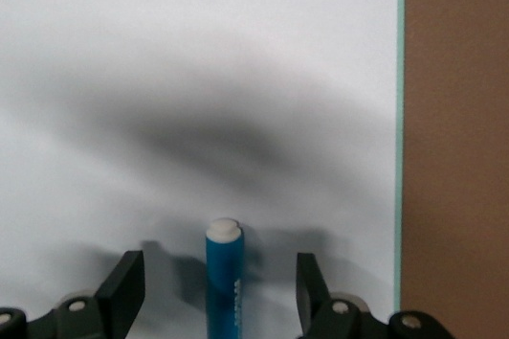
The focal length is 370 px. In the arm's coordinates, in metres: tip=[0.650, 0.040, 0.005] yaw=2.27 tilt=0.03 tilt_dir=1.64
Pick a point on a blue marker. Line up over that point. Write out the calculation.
Blue marker: pixel (224, 293)
Spot straight below the gripper: (222, 270)
Gap right in the picture ≈ 0.000 m
Gap up in the picture ≈ -0.006 m
Picture right, in the arm's axes = (cos(yaw), sin(yaw)) = (cos(2.27), sin(2.27)) = (-0.644, 0.765)
Picture up, in the arm's axes = (-sin(yaw), cos(yaw)) = (-0.765, -0.644)
Move = gap right · picture right + gap up · picture up = 0.000 · (-0.644, 0.765) + (-0.006) · (-0.765, -0.644) = (0.005, 0.004) m
Target = tip + move = (0.650, 0.040) + (0.005, 0.004) = (0.655, 0.044) m
Distance to move = √(0.005² + 0.004²) = 0.006 m
Lined up to begin with (within 0.02 m)? 0.006 < 0.02, so yes
